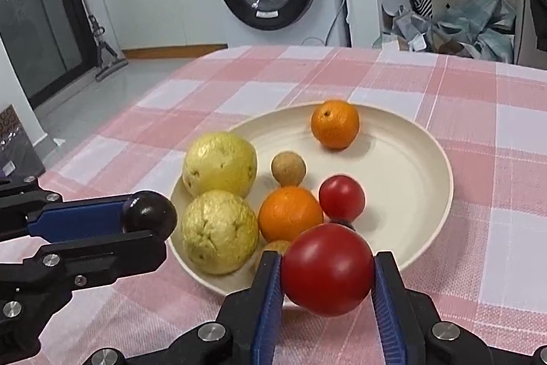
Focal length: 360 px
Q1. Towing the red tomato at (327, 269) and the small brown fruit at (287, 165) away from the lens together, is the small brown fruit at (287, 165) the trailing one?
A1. no

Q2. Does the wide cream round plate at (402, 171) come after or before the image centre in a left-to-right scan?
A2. after

